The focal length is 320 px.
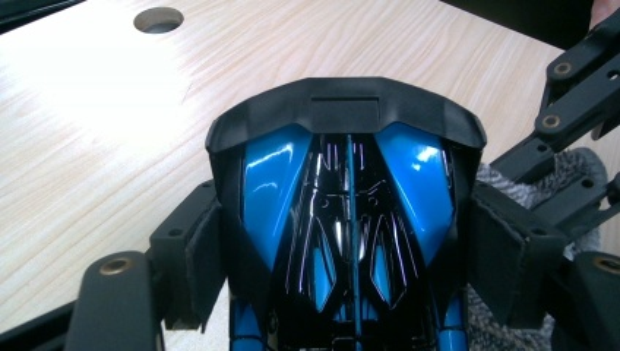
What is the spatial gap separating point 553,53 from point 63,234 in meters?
0.482

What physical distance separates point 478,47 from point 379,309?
1.173 ft

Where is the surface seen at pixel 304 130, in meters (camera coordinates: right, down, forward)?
(-0.001, -0.011, 0.078)

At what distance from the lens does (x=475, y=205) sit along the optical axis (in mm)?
78

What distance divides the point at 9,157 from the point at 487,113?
1.261ft

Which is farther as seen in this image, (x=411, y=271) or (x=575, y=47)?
(x=575, y=47)

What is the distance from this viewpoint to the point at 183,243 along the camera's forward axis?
65 mm

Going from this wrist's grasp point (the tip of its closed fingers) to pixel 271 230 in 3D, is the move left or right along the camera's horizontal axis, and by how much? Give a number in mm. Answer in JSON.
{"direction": "left", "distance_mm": 19}

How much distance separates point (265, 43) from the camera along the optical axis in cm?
32.0

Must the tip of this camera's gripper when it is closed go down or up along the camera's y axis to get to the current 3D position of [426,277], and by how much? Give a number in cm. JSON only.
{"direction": "down", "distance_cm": 1.7}

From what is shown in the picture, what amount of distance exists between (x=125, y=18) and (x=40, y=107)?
13.4 cm

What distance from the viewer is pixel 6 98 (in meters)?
0.257

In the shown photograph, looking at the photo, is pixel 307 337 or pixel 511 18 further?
pixel 511 18

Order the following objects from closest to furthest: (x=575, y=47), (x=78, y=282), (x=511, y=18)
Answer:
(x=575, y=47) → (x=78, y=282) → (x=511, y=18)

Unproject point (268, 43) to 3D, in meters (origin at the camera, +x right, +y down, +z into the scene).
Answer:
(-0.043, -0.134, 0.320)

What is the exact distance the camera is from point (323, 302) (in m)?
0.077

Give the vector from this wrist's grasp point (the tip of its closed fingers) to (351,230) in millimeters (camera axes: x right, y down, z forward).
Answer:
(0, 6, -36)

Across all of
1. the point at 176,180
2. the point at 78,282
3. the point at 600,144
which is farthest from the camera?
the point at 600,144

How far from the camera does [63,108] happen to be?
25.5 cm

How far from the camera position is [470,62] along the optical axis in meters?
0.326

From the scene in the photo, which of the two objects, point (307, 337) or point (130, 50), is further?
point (130, 50)

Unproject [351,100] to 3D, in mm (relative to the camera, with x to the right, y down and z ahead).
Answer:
(10, -18, 77)

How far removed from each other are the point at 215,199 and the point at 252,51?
0.862 ft

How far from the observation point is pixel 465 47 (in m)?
0.341

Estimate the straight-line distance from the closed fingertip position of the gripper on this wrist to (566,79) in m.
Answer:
0.099

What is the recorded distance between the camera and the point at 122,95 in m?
0.267
